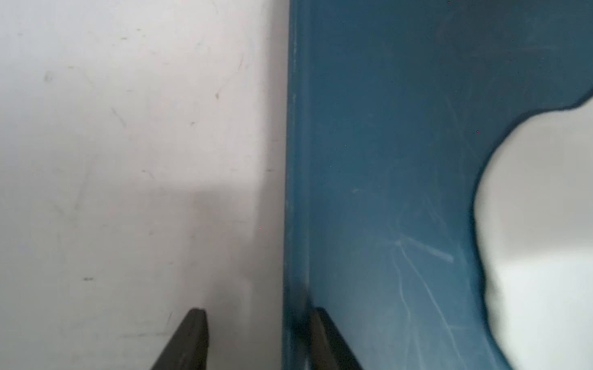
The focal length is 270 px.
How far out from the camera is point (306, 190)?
100 mm

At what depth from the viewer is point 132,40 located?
0.312 ft

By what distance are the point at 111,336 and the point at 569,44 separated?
20.4cm

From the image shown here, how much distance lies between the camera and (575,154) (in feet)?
0.382

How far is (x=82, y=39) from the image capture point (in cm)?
9.2

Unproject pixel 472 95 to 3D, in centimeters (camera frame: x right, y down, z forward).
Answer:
(6.6, -3.3, 11.3)

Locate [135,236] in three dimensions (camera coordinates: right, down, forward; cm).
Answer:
(-5.9, 1.7, 9.4)

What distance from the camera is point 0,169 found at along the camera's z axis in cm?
8.5

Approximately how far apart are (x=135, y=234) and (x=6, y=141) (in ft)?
0.190

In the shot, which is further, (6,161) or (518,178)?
(518,178)

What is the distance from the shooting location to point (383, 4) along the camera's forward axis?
0.357 ft

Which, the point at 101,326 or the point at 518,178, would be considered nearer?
the point at 101,326

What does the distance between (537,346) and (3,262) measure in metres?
0.186

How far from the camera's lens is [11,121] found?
0.284 ft

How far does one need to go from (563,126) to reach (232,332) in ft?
0.468

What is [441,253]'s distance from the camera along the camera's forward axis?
0.108 meters

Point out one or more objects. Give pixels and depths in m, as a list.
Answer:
- table [44,137]: 0.089 m
